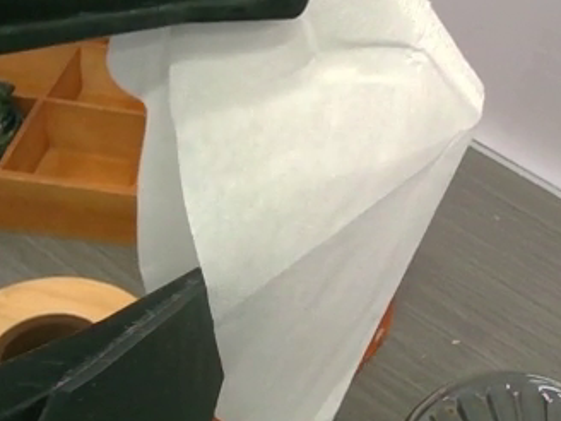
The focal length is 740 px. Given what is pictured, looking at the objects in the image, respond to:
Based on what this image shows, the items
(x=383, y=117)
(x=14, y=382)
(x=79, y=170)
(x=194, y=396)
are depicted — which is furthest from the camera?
(x=79, y=170)

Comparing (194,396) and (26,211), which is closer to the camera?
(194,396)

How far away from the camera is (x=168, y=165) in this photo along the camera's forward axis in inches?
5.38

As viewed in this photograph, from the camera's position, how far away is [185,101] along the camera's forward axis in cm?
13.2

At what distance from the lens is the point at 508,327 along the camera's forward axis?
513mm

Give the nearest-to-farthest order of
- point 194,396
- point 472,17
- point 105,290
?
point 194,396 < point 105,290 < point 472,17

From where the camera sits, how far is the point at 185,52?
0.129 metres

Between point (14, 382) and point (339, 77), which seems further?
point (339, 77)

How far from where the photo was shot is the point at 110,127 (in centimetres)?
58.0

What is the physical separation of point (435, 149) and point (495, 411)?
0.475 feet

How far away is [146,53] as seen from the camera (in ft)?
0.418

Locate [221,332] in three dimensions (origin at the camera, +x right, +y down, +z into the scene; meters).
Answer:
(-0.010, 0.023, 0.147)

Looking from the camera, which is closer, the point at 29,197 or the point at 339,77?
the point at 339,77

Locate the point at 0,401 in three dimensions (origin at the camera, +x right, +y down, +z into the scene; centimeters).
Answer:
(-2.9, 2.0, 8.7)

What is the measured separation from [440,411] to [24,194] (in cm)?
33.8

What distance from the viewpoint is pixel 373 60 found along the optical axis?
0.516ft

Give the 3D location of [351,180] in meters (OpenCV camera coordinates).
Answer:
(0.016, -0.007, 0.162)

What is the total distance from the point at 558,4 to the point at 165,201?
1.784ft

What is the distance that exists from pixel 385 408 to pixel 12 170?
280 mm

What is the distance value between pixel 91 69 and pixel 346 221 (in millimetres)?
526

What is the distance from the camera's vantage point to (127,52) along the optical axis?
12.8 centimetres

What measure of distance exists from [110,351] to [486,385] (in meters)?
0.207

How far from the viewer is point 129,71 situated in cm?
13.0
